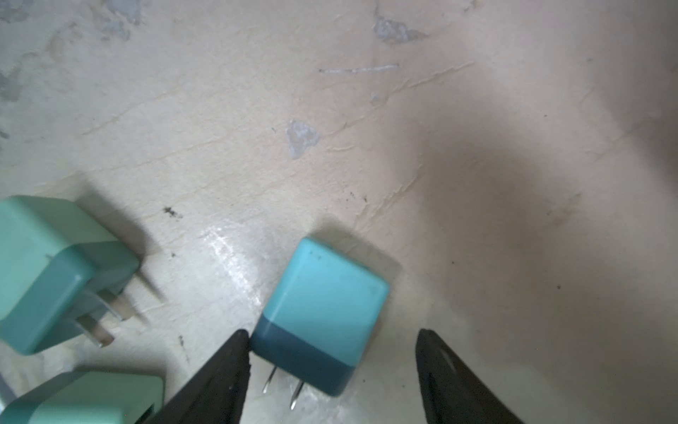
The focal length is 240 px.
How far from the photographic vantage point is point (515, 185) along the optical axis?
0.397 ft

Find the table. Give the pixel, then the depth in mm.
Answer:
(367, 110), 121 mm

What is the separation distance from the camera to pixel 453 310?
117 mm

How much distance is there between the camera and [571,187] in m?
0.121

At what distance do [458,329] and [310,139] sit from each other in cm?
11.4

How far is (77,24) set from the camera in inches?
4.72

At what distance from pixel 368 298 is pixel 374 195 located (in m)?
0.047

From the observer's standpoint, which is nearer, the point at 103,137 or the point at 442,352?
the point at 442,352

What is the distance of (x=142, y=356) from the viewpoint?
0.114 meters

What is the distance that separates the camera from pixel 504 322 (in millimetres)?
118

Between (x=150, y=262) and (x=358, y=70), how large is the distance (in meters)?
0.136

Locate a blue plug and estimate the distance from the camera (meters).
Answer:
[331,293], 0.092 meters

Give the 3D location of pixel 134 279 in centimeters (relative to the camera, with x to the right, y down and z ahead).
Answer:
(-9.7, 3.1, 11.5)

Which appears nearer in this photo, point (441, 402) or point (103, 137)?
point (441, 402)

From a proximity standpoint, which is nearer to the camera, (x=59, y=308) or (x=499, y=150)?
(x=59, y=308)

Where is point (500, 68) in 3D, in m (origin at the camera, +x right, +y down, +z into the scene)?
(0.086, -0.069, 0.123)

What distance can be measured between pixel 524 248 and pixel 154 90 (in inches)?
7.89

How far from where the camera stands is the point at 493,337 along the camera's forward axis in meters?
0.117

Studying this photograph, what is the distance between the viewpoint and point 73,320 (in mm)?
98
